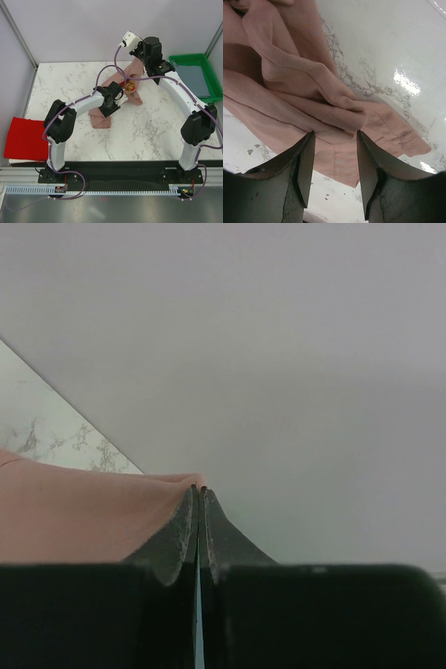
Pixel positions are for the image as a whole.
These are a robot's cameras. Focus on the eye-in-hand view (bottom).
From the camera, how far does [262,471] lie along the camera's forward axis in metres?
0.491

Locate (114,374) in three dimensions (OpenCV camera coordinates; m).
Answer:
(-0.134, -0.088, 0.442)

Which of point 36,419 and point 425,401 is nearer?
point 425,401

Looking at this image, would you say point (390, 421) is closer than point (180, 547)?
No

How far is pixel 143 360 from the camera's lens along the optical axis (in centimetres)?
41.5

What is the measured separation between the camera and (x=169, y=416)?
46.5 centimetres

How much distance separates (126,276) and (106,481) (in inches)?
9.14

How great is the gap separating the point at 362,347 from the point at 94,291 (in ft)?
0.897

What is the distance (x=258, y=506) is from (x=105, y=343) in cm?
31.1

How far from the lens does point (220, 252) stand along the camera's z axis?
1.031 feet

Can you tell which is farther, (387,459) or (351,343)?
(387,459)

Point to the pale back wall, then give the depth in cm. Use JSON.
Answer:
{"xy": [326, 362], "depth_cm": 36.0}

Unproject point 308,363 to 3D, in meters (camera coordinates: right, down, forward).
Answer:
(0.084, -0.082, 0.366)

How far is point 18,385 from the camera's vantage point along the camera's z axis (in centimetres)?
44.6

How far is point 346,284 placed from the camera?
1.007 ft

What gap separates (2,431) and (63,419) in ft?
0.274

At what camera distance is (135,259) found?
0.336m

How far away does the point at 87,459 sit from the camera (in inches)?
19.50
